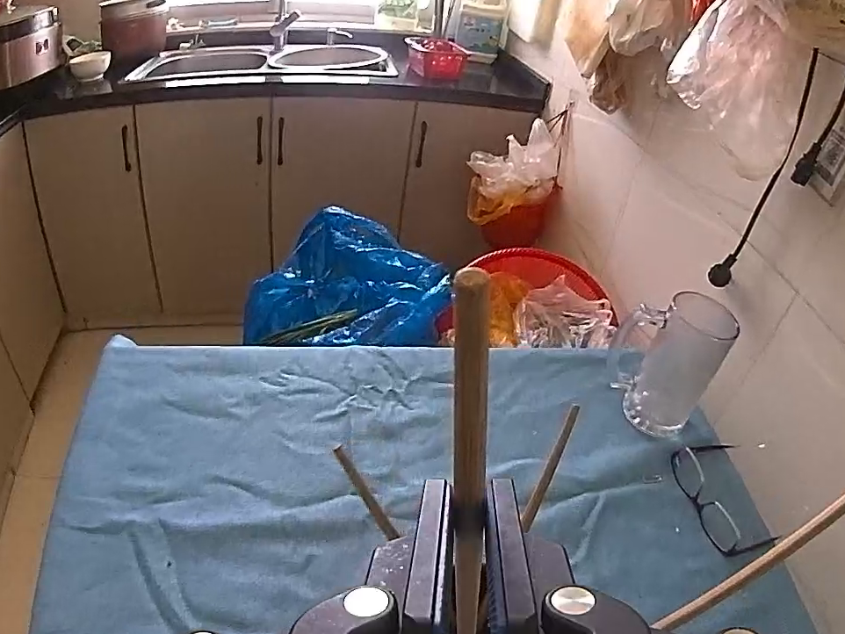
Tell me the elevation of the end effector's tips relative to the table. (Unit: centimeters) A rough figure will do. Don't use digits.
Twenty-nine centimetres
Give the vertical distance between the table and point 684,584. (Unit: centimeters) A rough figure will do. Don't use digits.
Zero centimetres
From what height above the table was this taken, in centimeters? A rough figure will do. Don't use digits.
Forty centimetres
